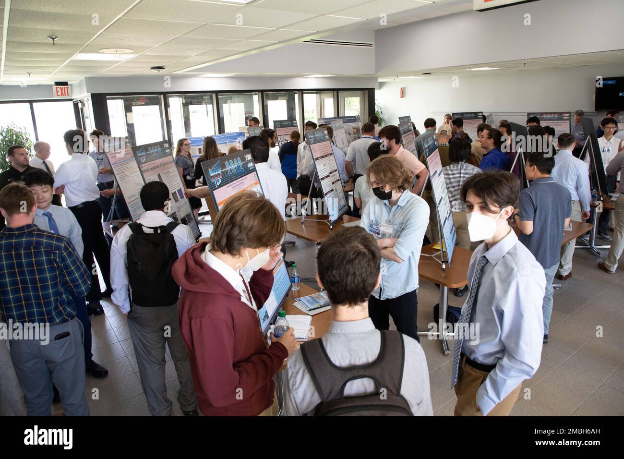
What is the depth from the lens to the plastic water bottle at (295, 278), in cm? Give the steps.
Edge pixels: (293, 263), (296, 291)
True size across the line of sight ~ 20.8 cm
Size in pixels = sqrt((296 - 293)**2 + (291 - 263)**2) = 28 px
Focal length ~ 410 px
Distance = focal length * true size / size in pixels = 410 * 20.8 / 28 = 304.6 cm
